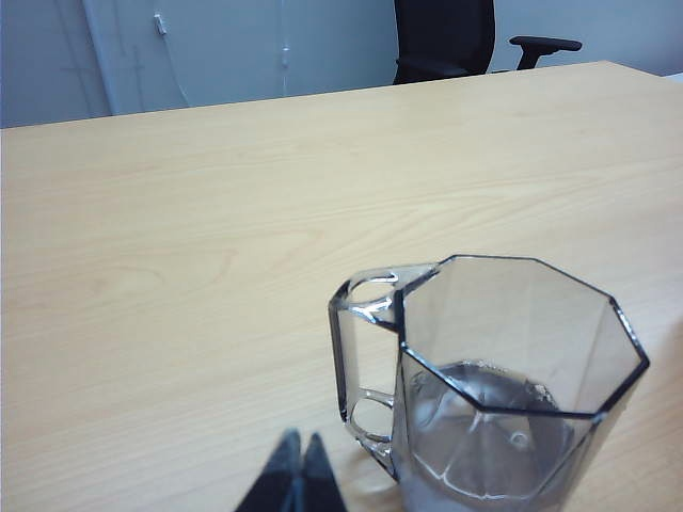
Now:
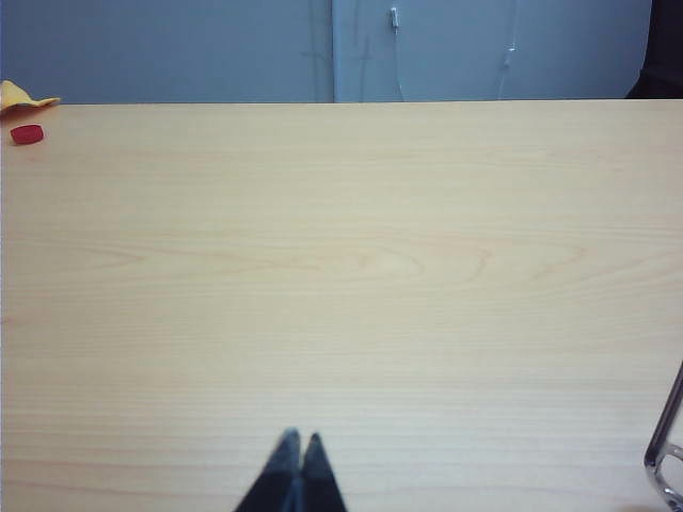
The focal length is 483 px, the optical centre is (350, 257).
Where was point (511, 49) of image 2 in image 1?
[285, 49]
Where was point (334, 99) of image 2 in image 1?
[110, 114]
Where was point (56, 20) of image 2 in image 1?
out of view
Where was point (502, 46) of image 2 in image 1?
[276, 46]
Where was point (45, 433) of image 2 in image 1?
out of view
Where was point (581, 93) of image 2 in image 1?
[357, 85]
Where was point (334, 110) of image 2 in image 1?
[77, 128]
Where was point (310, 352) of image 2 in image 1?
[27, 401]
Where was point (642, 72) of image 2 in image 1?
[399, 61]
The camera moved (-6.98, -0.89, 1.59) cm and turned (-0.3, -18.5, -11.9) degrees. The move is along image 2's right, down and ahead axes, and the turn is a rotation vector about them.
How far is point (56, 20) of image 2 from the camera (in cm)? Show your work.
Match in image 1: out of view, so can't triangulate
Depth ≈ 162.9 cm
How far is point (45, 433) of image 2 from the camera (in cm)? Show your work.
Match in image 1: out of view, so can't triangulate
Depth ≈ 24.7 cm
